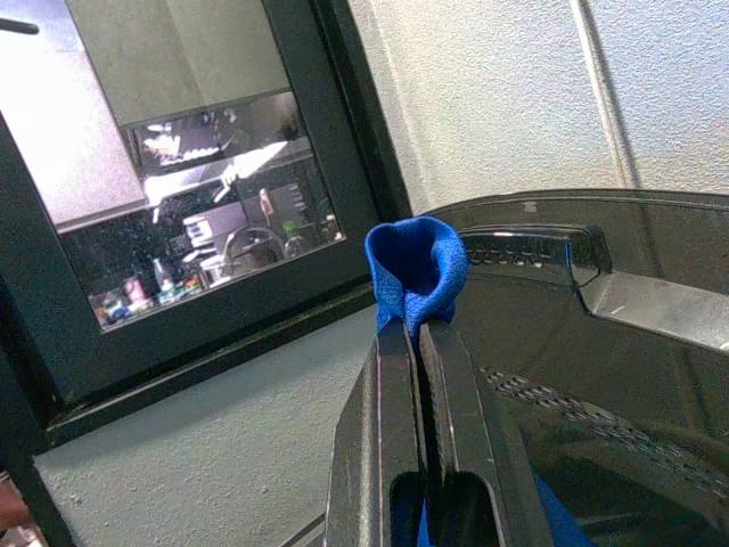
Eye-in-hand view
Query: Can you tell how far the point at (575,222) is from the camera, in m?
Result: 0.284 m
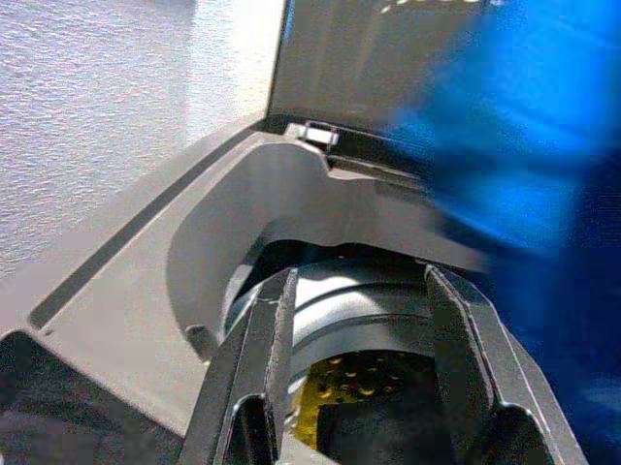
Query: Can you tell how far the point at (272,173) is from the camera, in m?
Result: 0.338 m
